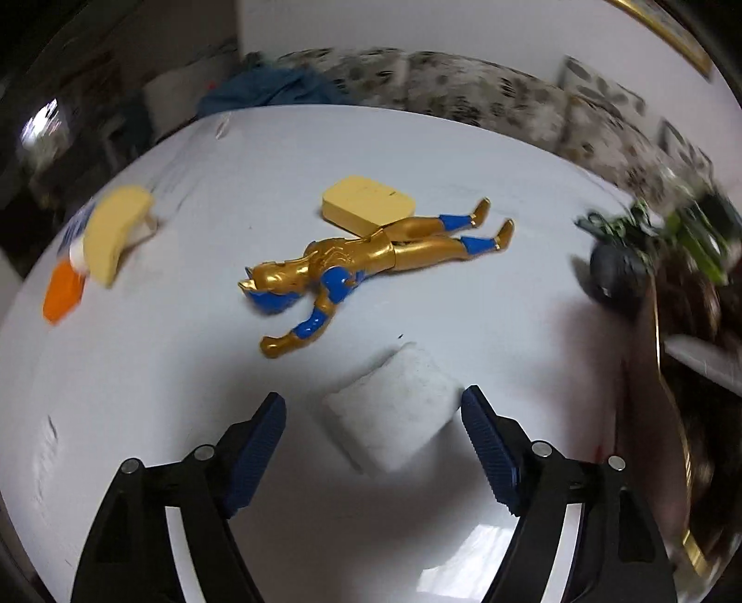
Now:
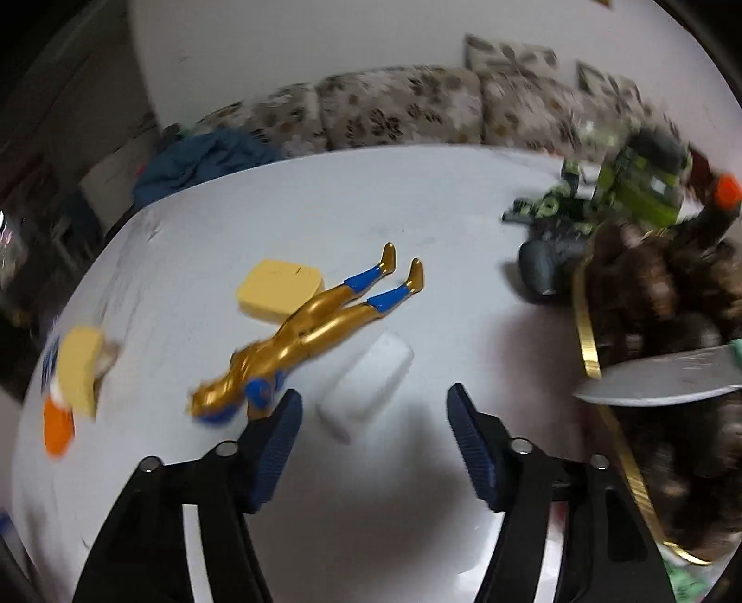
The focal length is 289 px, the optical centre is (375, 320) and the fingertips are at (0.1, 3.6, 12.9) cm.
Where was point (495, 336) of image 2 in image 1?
[560, 315]
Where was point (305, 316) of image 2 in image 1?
[399, 230]
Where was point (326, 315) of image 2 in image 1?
[419, 237]
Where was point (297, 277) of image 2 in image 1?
[391, 198]
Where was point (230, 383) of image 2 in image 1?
[305, 267]
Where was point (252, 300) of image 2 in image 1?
[340, 205]
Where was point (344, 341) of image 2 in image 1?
[425, 270]
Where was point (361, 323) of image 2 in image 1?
[446, 257]
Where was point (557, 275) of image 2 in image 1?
[617, 284]
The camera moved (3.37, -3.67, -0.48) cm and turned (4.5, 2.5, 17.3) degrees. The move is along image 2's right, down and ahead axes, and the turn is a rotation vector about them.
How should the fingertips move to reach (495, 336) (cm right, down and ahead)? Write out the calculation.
Same point in image 1: (560, 315)
Lens distortion: too large to triangulate
Estimated depth ≈ 17.5 cm
Right of the camera ≈ 7.8 cm
Down from the camera ≈ 1.0 cm
Offset = (right, down, depth) − fingertips = (7.8, 1.0, 17.5) − (0.1, 3.6, 12.9) = (7.7, -2.6, 4.6) cm
If I closed now, would that point be between the fingertips? no
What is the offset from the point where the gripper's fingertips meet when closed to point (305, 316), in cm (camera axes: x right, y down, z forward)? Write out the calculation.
Same point in image 1: (399, 230)
Lens distortion: small
With the camera's turn undone = (399, 230) rotated by (-4.5, -2.5, -17.3) degrees = (362, 253)
Shift in y = 253 − 316 = -63 px
Pixels from centre = 253 − 320 = -67 px
Depth = (focal length × move down − pixels from centre × move ahead) ÷ shift = (289 × (-3.67) − (-67) × (-0.48)) ÷ (-63) = (-1060.63 − 32.16) ÷ (-63) = -1092.79 ÷ (-63) = 17.3 cm
Right of the camera = (x − centre x) × depth ÷ focal length = (305 − 375) × 17.3 ÷ 289 = -4.2 cm
Down from the camera = (y − centre y) × depth ÷ focal length = (316 − 320) × 17.3 ÷ 289 = -0.2 cm
Offset = (right, down, depth) − fingertips = (-4.2, -0.2, 17.3) − (0.1, 3.6, 12.9) = (-4.3, -3.8, 4.4) cm
If I closed now, would that point be between the fingertips? no
